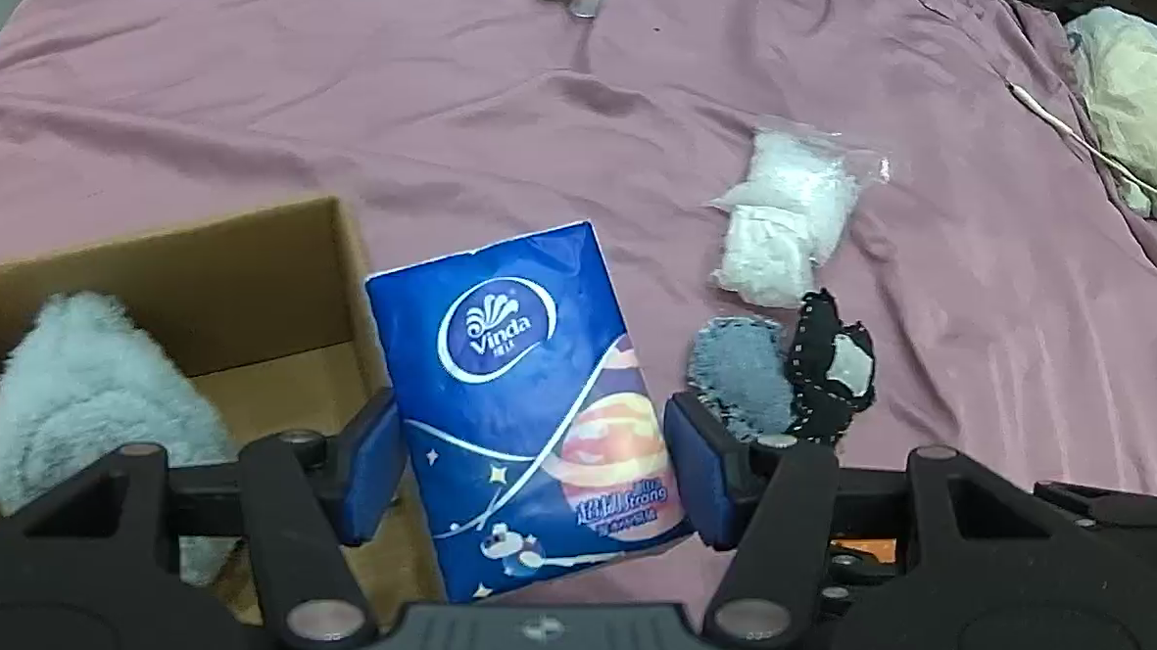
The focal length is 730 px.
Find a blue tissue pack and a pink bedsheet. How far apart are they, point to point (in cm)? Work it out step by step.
Blue tissue pack: pixel (534, 438), depth ≈ 13.5 cm
Pink bedsheet: pixel (251, 31), depth ≈ 40.5 cm
Offset across the image ≈ 23.6 cm
Depth offset = 40.5 − 13.5 = 27.0 cm
Total distance = √(offset across the image² + depth offset²) = √(23.6² + 27.0²) = 35.9 cm
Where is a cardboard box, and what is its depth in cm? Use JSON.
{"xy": [256, 301], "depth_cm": 24.9}
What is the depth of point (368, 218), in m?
0.335
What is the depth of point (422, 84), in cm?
39.8
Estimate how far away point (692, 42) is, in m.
0.465
